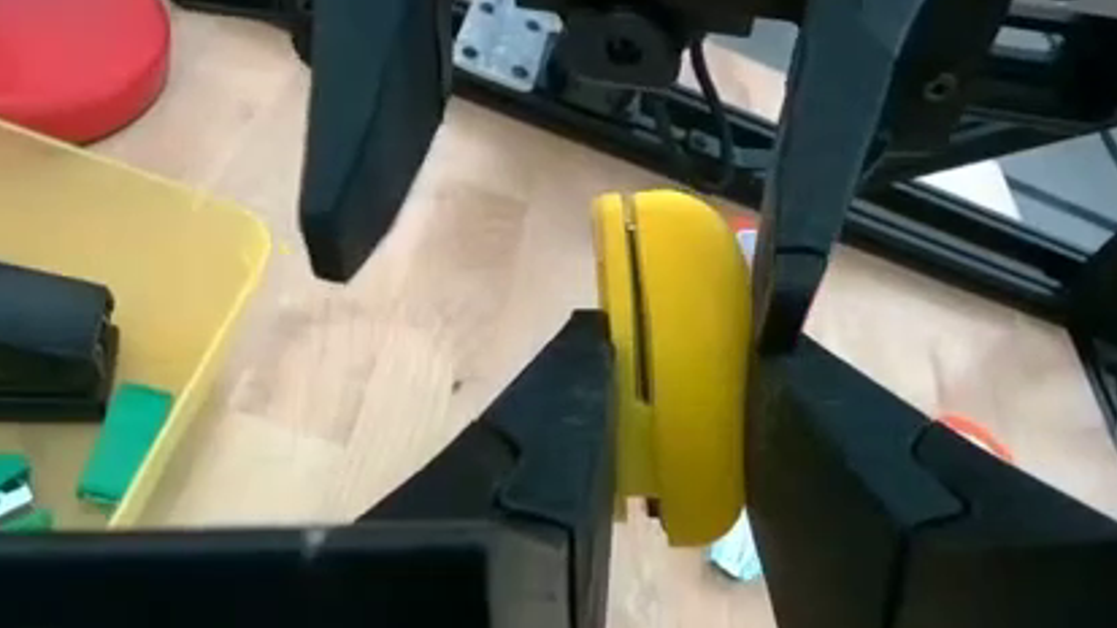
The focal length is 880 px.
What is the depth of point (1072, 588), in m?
0.04
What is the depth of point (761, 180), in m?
0.53
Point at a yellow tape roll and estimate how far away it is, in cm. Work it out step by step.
Position in the image: (677, 355)
Endpoints: (667, 191), (695, 547)
Size in pixels = √((695 − 667)² + (547 − 191)²) = 357 px
Actual size ≈ 4.1 cm
Depth = focal length × actual size / size in pixels = 880 × 4.1 / 357 = 10.1 cm
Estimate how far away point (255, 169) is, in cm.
41.3
